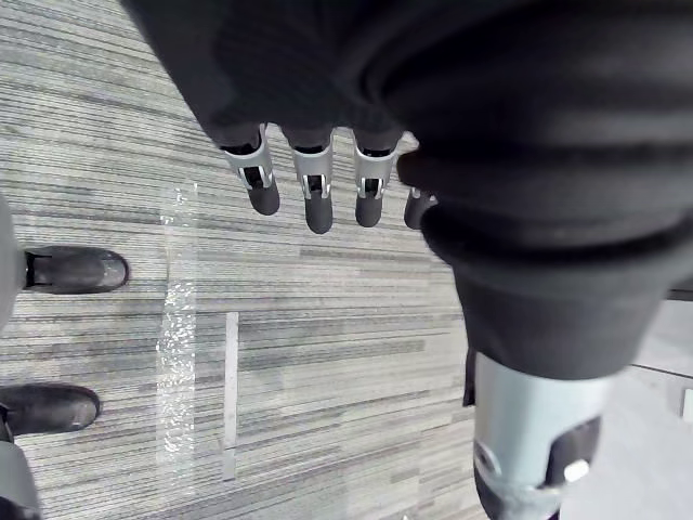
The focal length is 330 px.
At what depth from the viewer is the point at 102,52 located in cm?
47.4

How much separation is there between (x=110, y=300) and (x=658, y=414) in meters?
1.256

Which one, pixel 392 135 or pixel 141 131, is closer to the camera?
pixel 392 135

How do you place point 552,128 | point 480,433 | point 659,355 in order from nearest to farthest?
point 552,128 < point 480,433 < point 659,355

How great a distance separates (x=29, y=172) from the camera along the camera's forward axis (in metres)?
0.443

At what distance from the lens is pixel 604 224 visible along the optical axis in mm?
48

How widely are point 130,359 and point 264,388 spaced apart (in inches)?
8.80

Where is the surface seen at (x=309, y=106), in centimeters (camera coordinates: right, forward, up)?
(-1.1, 7.9, 4.0)

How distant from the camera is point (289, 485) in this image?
2.129 feet

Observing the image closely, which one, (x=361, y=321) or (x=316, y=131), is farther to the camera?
(x=361, y=321)

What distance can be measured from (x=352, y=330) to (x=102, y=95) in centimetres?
57.4

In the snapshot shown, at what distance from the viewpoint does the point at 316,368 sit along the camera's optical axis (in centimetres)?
66.4

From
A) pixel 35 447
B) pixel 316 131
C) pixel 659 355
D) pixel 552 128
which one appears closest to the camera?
pixel 552 128

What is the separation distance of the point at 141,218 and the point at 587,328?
59.3 centimetres

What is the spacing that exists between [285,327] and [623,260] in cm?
61.4

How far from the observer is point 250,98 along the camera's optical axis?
8.1cm

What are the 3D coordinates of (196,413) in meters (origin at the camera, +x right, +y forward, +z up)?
(-0.272, 0.562, -0.237)

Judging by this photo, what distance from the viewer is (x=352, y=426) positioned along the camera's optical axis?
0.712 metres

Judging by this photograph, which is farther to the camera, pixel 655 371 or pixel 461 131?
pixel 655 371

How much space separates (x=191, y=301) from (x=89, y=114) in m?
0.308

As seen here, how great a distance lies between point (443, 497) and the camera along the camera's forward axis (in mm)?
860

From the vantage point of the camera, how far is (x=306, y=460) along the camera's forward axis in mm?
663

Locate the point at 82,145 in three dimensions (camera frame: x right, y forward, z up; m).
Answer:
(-0.393, 0.470, 0.184)
